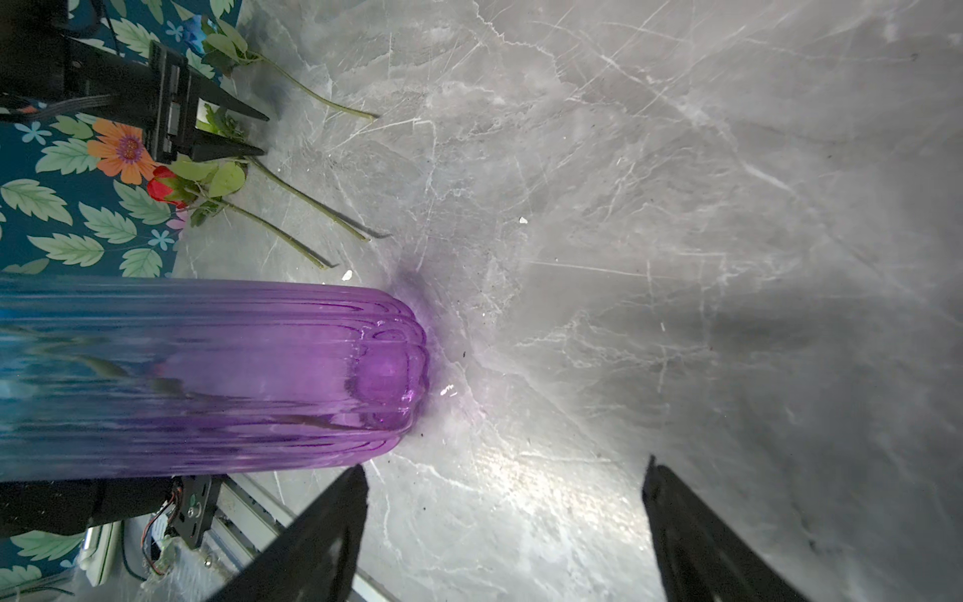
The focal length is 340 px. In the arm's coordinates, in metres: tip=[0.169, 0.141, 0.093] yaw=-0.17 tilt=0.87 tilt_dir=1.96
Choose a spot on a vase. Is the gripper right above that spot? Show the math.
Vase: pixel (158, 377)
Spot straight below the gripper: (593, 443)
Gap right in the image ≈ -0.148 m
Gap up in the image ≈ 0.027 m
Image right, in the arm's axes = (cos(yaw), sin(yaw)) = (cos(-0.17), sin(-0.17)) = (0.986, -0.169)
Image up, in the arm's axes = (-sin(yaw), cos(yaw)) = (0.169, 0.986)
Move = gap right × image right + gap up × image up = -0.148 × (0.986, -0.169) + 0.027 × (0.169, 0.986) = (-0.141, 0.052) m
Target = tip + move = (0.169, 0.141) + (-0.141, 0.052) = (0.028, 0.193) m
Length of the move = √((-0.141)² + 0.052²) = 0.150 m
Lined up (within 0.02 m)? 0.150 ≥ 0.02, so no
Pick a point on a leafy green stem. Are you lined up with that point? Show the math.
Leafy green stem: pixel (319, 205)
Spot straight below the gripper: (593, 443)
Gap right in the image ≈ -0.267 m
Gap up in the image ≈ 0.189 m
Image right, in the arm's axes = (cos(yaw), sin(yaw)) = (cos(-0.17), sin(-0.17)) = (0.986, -0.169)
Image up, in the arm's axes = (-sin(yaw), cos(yaw)) = (0.169, 0.986)
Move = gap right × image right + gap up × image up = -0.267 × (0.986, -0.169) + 0.189 × (0.169, 0.986) = (-0.231, 0.231) m
Target = tip + move = (0.169, 0.141) + (-0.231, 0.231) = (-0.062, 0.372) m
Length of the move = √((-0.231)² + 0.231²) = 0.327 m
Lined up (within 0.02 m)? 0.327 ≥ 0.02, so no
